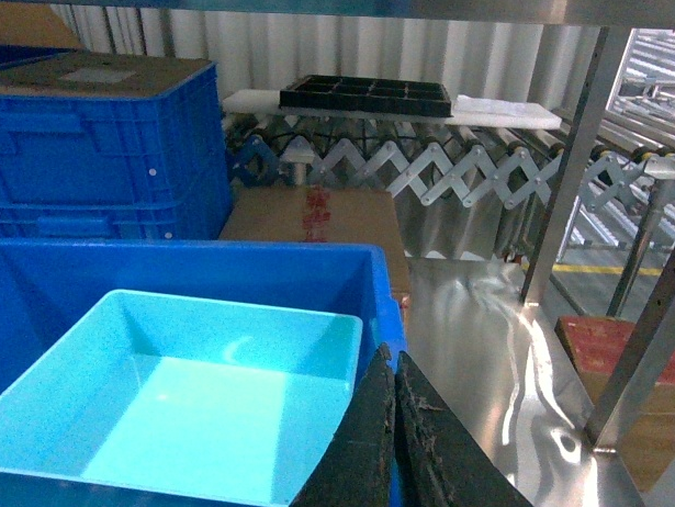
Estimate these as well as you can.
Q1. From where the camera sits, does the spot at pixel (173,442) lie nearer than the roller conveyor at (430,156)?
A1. yes

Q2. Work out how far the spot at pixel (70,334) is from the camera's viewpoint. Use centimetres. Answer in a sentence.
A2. Relative to the camera, the spot at pixel (70,334) sits at a depth of 49.5 centimetres.

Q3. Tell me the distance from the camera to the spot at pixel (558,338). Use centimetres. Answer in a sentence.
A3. Looking through the camera, the spot at pixel (558,338) is about 103.7 centimetres away.

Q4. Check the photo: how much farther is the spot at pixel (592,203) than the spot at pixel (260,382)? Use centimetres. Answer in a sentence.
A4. The spot at pixel (592,203) is more remote from the camera than the spot at pixel (260,382) by 58.1 centimetres.

